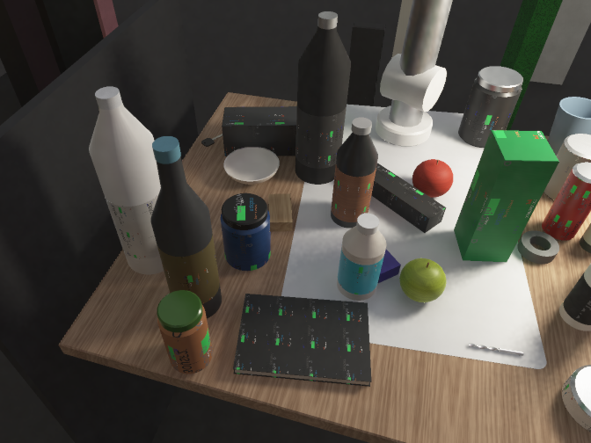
Input: How far does the camera sit from the spot at [151, 385]?
Output: ~133.5cm
Input: Kindly provide the distance between the bottle at [361, 258] and the book at [304, 339].
Output: ~14.0cm
Input: What is the distance between the camera and the book at [304, 339]?
Output: ~68.7cm
Input: Checking: how far is the bottle at [361, 258] from my camera right now?
Output: ~68.5cm
Input: What's the depth to the jar at [490, 104]?
Output: ~96.3cm
Input: distance from camera to the spot at [541, 150]?
Output: ~68.5cm
